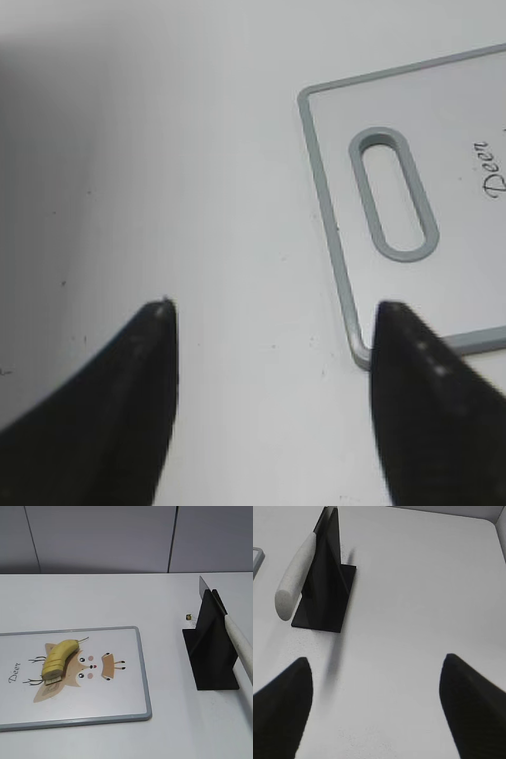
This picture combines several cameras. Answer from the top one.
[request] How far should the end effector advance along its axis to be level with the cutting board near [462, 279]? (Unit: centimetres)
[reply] Approximately 21.4 centimetres.
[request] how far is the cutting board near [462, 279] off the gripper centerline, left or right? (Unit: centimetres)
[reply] It comes to 11.0 centimetres to the right.
